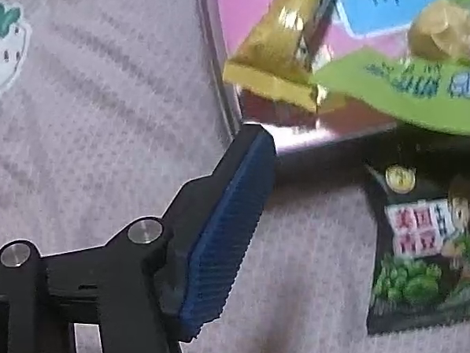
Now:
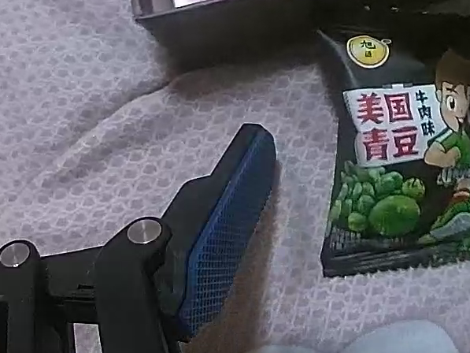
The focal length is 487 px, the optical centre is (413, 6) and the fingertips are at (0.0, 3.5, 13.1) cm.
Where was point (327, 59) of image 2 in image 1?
[370, 185]
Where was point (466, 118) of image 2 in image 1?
[469, 222]
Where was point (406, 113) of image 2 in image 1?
[428, 222]
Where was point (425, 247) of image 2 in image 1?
[441, 312]
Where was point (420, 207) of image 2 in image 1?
[438, 285]
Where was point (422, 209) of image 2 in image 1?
[439, 286]
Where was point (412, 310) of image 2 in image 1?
out of view
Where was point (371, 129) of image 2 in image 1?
[404, 233]
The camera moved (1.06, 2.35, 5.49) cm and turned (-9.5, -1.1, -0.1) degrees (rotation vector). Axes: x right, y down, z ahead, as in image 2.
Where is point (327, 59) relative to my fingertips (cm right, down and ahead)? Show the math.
Match in image 1: (370, 185)
Lens distortion: small
With the camera's turn undone = (370, 185) rotated by (9.5, 1.1, 0.1) degrees = (381, 98)
Disparity in x = 381 − 327 = 54 px
Pixels from centre = 381 − 413 = -32 px
Depth = (focal length × move right − pixels from centre × move ahead) ÷ disparity = (487 × 1.06 − (-32) × 5.49) ÷ 54 = (516.22 − (-175.68)) ÷ 54 = 691.9 ÷ 54 = 12.8 cm
Right of the camera = (x − centre x) × depth ÷ focal length = (327 − 413) × 12.8 ÷ 487 = -2.3 cm
Down from the camera = (y − centre y) × depth ÷ focal length = (59 − 6) × 12.8 ÷ 487 = 1.4 cm
Offset = (right, down, depth) − fingertips = (-2.3, 1.4, 12.8) − (0.0, 3.5, 13.1) = (-2.3, -2.1, -0.3) cm
Between the fingers? no
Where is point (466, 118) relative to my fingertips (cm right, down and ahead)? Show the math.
Match in image 1: (469, 222)
Lens distortion: too large to triangulate
Estimated depth ≈ 13.1 cm
Right of the camera = (x − centre x) × depth ÷ focal length = (466 − 413) × 13.1 ÷ 487 = 1.4 cm
Down from the camera = (y − centre y) × depth ÷ focal length = (118 − 6) × 13.1 ÷ 487 = 3.0 cm
Offset = (right, down, depth) − fingertips = (1.4, 3.0, 13.1) − (0.0, 3.5, 13.1) = (1.4, -0.5, 0.0) cm
Between the fingers? yes
